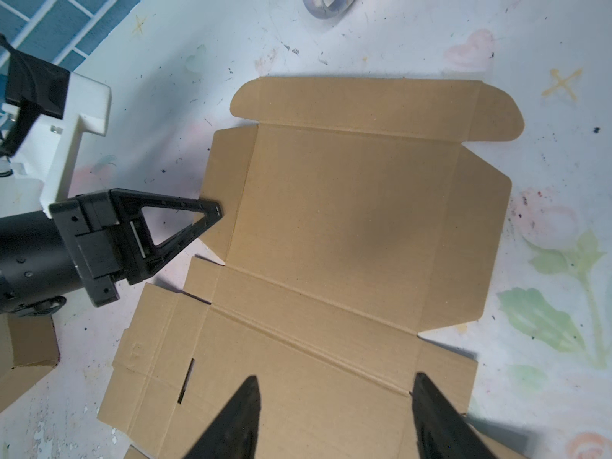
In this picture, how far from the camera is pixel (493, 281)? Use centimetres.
Depth: 16.7 centimetres.
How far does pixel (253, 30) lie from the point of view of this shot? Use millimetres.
I'd say 300 millimetres.
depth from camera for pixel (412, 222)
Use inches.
Depth: 7.8 inches.
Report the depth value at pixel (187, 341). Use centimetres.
About 27.9 centimetres from the camera.
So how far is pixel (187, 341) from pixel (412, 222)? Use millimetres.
About 249 millimetres apart.
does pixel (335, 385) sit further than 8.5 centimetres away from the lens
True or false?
True
